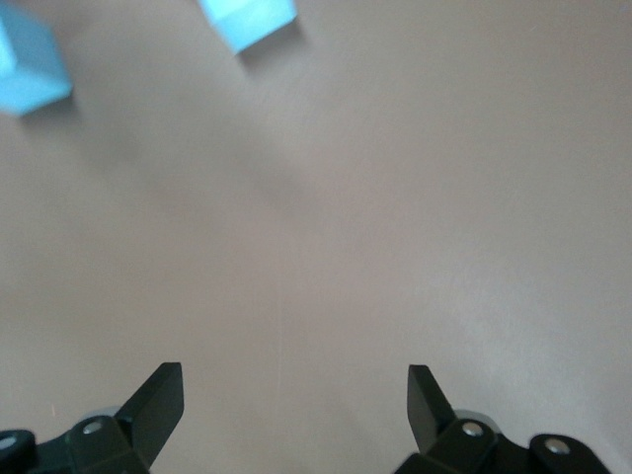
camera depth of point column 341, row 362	0.358 m
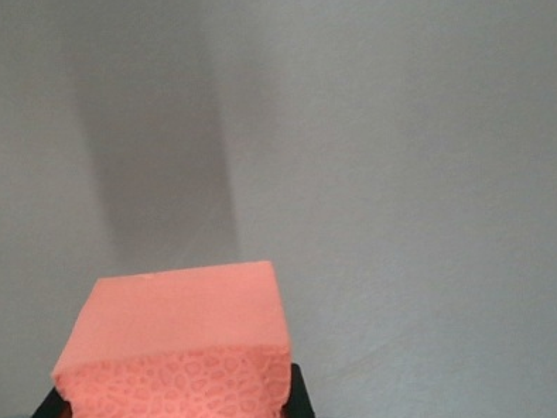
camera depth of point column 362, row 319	0.290 m
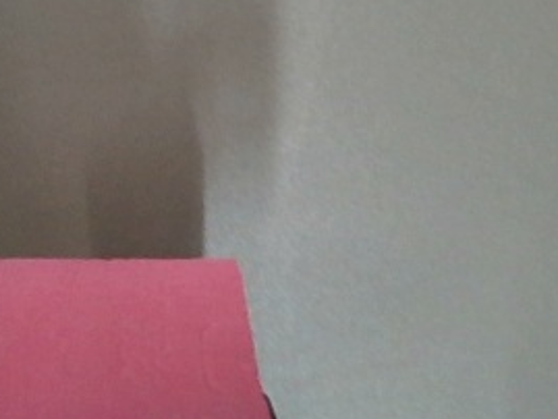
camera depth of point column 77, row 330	0.142 m
